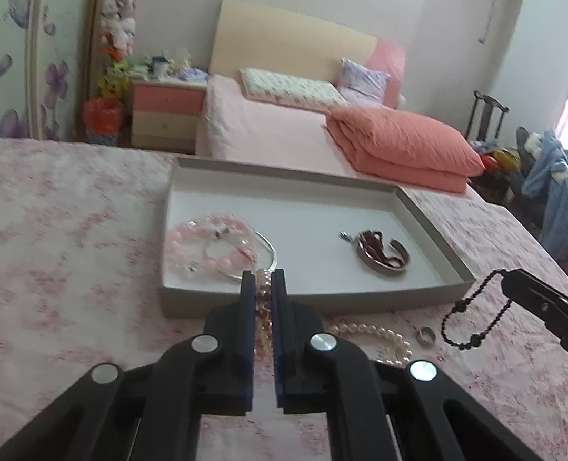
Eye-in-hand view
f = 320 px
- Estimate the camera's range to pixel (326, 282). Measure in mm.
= 321
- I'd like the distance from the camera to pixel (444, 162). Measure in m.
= 1.359
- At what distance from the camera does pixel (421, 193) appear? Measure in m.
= 0.579
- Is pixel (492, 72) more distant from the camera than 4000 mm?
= no
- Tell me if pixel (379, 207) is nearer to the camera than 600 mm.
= yes
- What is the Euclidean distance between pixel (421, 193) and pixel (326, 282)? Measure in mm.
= 361
